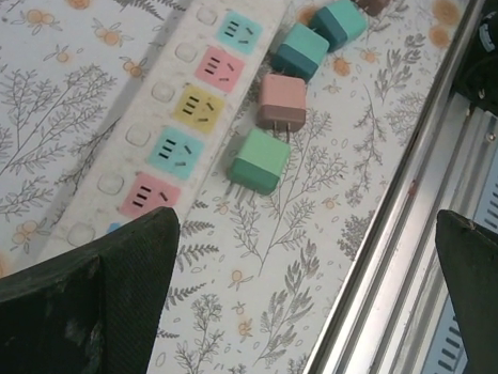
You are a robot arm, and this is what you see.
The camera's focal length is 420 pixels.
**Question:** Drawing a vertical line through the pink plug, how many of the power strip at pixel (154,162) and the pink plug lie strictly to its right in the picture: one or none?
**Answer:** none

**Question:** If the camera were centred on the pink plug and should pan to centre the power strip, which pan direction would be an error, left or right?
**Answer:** right

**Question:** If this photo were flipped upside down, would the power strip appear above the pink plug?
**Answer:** yes

